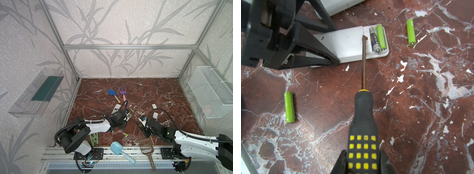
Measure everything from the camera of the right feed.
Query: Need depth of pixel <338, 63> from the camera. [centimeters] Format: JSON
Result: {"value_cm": 17.6}
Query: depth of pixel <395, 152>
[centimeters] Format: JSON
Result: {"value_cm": 13.5}
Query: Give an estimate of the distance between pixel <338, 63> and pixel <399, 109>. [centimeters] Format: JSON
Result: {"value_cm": 10.9}
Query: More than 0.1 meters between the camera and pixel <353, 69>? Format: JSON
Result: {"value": true}
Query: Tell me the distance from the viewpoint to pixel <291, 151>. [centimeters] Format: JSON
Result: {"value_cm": 15.2}
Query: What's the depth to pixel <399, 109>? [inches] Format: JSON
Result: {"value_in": 5.9}
